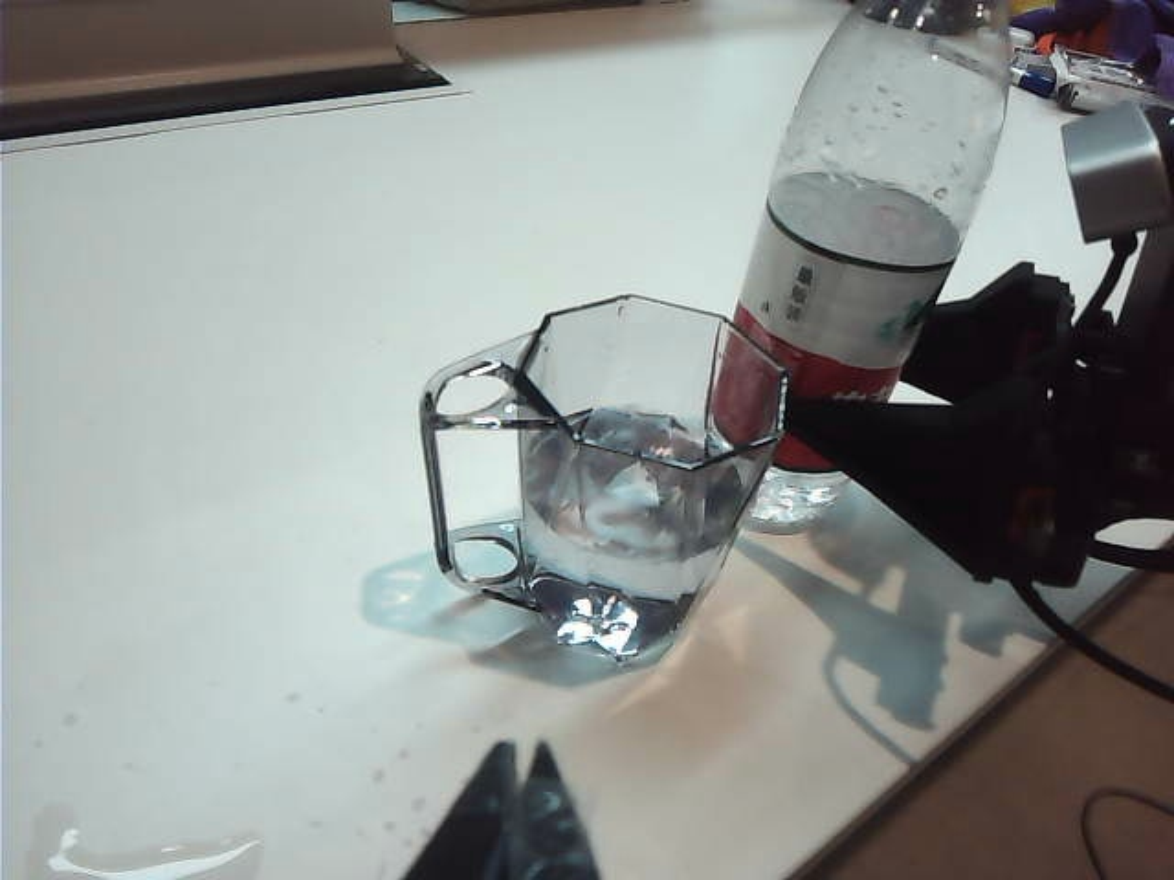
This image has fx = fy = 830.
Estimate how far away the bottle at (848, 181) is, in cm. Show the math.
Physical size ≈ 6.0 cm
Edges: (778, 158), (969, 222)
Size in pixels = √((969 − 778)² + (222 − 158)²) = 201 px
Depth = focal length × physical size ÷ size in pixels = 830 × 6.0 ÷ 201 = 24.8 cm
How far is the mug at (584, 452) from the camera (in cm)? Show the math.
Physical size ≈ 11.2 cm
Edges: (515, 601), (655, 300)
Size in pixels = √((655 − 515)² + (601 − 300)²) = 332 px
Depth = focal length × physical size ÷ size in pixels = 830 × 11.2 ÷ 332 = 28.0 cm
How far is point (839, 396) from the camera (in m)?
0.283
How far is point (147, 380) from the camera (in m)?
0.360
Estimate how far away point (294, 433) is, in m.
0.349
